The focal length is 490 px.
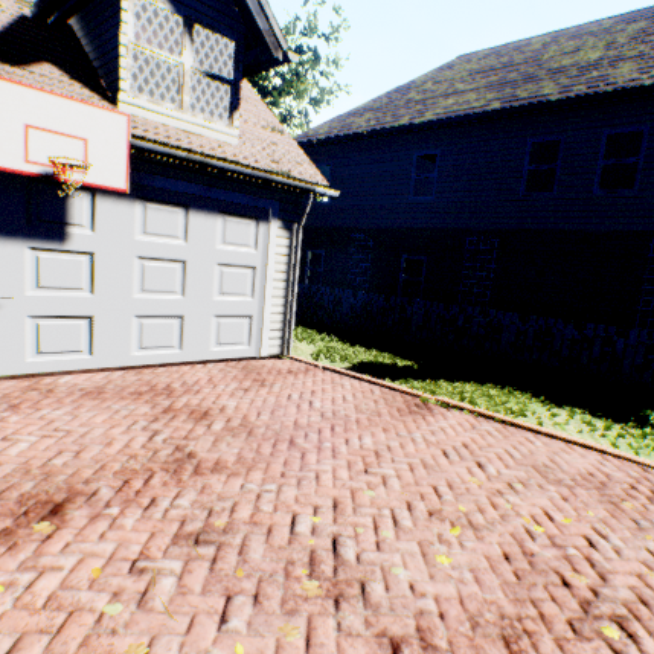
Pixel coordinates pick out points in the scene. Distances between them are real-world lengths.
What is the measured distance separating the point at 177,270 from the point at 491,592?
265 inches

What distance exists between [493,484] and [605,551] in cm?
123

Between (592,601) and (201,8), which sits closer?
(592,601)

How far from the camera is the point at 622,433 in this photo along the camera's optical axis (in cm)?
704

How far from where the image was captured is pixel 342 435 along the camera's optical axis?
5.96 m

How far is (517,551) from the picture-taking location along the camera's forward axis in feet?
12.4

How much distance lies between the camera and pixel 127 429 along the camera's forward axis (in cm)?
540

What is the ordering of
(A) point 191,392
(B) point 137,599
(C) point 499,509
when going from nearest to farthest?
1. (B) point 137,599
2. (C) point 499,509
3. (A) point 191,392

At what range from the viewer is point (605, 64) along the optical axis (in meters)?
14.3

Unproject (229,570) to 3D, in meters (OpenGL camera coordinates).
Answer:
(-0.65, -1.62, -3.15)

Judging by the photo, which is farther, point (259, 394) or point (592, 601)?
point (259, 394)

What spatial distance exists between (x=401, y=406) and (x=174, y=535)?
466 centimetres

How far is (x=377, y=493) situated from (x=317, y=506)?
0.67m

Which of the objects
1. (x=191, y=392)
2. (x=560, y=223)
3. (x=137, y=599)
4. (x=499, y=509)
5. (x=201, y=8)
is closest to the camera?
(x=137, y=599)

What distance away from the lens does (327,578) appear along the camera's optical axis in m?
3.18

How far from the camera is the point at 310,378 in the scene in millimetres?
8659

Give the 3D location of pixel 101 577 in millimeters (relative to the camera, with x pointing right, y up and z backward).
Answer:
(-1404, -1560, -2955)

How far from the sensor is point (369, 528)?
3.87 metres

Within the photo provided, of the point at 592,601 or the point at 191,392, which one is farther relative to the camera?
the point at 191,392

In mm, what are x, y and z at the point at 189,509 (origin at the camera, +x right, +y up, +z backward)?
(-1103, -1478, -3848)

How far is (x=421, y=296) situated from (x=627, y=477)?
11.9m

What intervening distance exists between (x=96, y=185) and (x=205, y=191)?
201cm

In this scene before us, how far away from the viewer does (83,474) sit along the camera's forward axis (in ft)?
13.9
